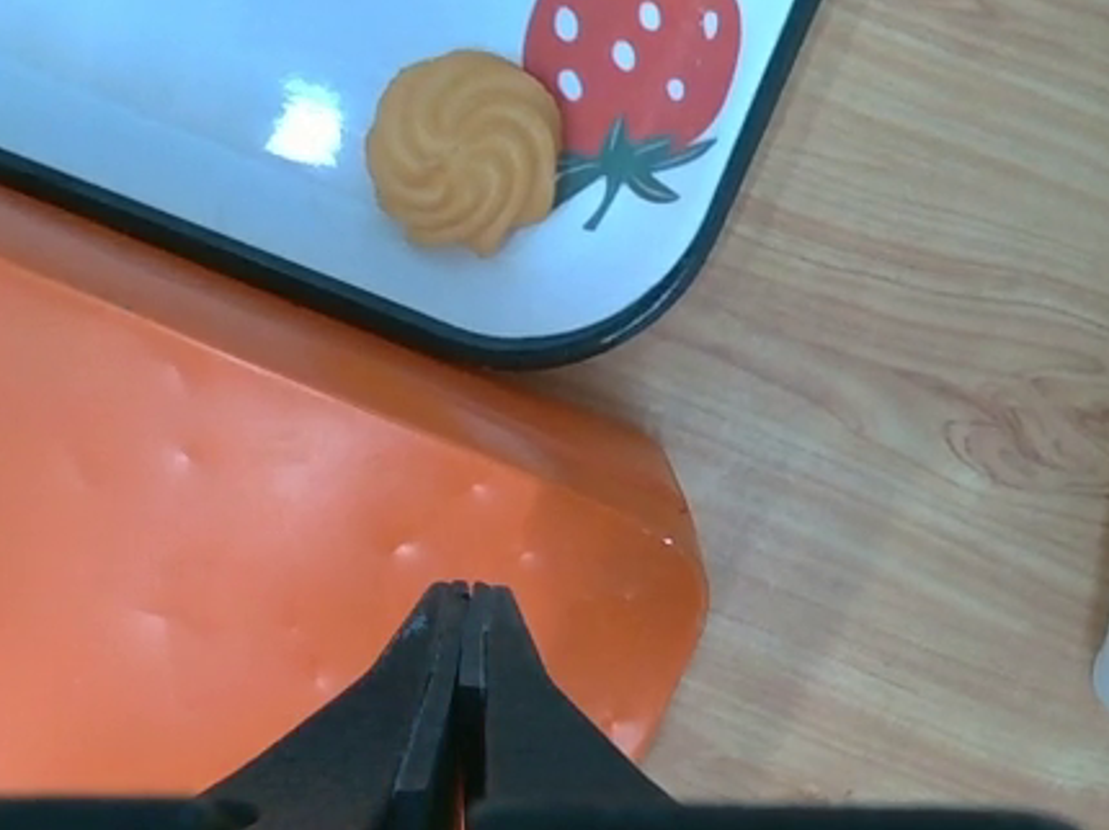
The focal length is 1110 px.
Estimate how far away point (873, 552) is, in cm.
26.0
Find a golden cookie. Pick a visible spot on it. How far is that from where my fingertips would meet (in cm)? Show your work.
Where the fingertips would meet: at (471, 609), depth ≈ 14.9 cm
Golden cookie: at (468, 127), depth ≈ 23.1 cm
Ahead = object depth - fingertip depth = 23.1 - 14.9 = 8.2 cm
Right of the fingertips ≈ -0.4 cm
Down from the fingertips ≈ -9.0 cm
Distance = √(ahead² + right² + down²) = √(8.2² + (-0.4)² + (-9.0)²) = 12.2 cm
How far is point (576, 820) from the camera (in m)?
0.03
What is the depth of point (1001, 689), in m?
0.27
